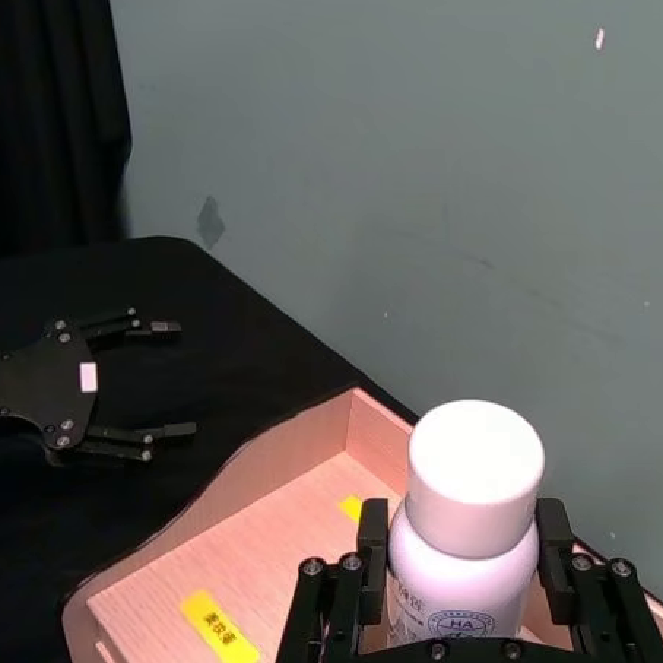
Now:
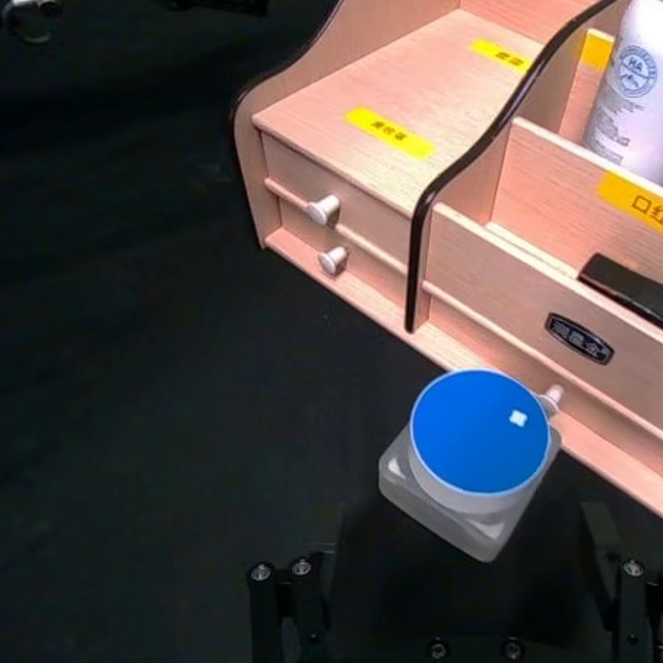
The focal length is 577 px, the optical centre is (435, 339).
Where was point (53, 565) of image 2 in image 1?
out of view
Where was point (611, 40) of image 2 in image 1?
hidden
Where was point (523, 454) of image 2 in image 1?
out of view
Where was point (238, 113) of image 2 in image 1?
[70, 601]
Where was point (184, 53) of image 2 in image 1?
[105, 422]
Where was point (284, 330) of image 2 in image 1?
out of view
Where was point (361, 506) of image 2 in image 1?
out of view
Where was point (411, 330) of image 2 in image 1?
out of view
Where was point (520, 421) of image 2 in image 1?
out of view
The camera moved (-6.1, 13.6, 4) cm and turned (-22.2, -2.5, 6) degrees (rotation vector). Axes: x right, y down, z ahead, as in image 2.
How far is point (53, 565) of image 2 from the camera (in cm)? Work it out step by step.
In image 1: out of view, so can't triangulate
Estimated depth ≈ 22.7 cm
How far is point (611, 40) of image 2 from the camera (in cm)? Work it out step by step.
In image 1: hidden, so can't triangulate
Estimated depth ≈ 26.7 cm
